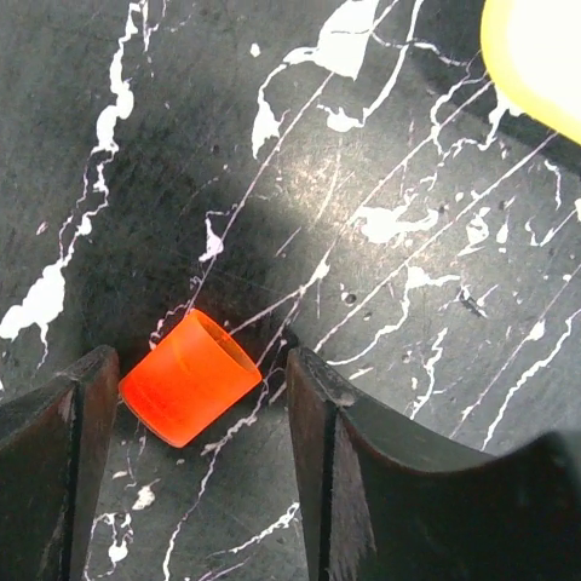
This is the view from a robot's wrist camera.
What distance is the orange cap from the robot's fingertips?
1.6 centimetres
